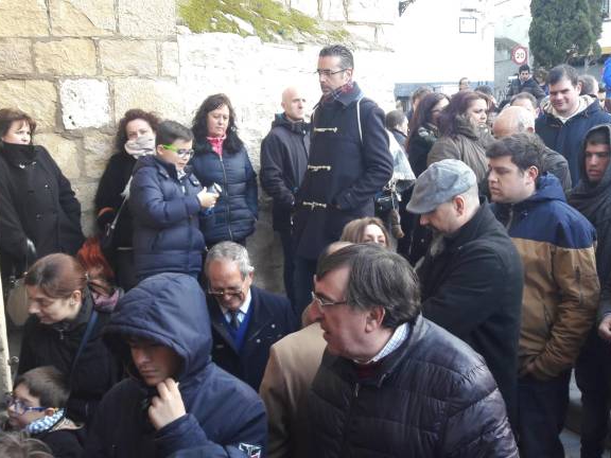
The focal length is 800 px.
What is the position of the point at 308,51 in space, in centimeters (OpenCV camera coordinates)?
(2, -133, 601)

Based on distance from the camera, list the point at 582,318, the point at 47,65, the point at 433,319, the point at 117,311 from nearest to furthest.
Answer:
the point at 117,311
the point at 433,319
the point at 582,318
the point at 47,65

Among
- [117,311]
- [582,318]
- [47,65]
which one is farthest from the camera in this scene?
[47,65]

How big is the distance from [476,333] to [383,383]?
1.08m

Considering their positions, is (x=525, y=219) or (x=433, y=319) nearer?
(x=433, y=319)

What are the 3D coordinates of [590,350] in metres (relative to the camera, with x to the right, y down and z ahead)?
(1.43, 0.61, 4.00)

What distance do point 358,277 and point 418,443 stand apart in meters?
0.47

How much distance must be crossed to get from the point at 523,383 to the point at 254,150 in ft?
9.52

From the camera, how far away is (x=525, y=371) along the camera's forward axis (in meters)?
3.67

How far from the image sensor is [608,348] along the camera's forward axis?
12.8ft

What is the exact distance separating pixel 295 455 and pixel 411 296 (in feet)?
2.85

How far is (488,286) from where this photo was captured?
10.0ft

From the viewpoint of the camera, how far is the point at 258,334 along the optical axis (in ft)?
11.5

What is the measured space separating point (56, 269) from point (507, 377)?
6.31ft

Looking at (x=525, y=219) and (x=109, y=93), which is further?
(x=109, y=93)

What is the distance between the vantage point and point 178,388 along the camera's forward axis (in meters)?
2.30

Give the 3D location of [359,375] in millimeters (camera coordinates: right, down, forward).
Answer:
(149, 409, 2233)

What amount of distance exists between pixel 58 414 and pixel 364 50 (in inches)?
157

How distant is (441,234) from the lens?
3292 mm

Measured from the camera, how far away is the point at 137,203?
4.71 metres

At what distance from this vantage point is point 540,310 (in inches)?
144

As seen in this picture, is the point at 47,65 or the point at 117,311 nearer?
the point at 117,311

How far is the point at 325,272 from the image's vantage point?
2230 millimetres
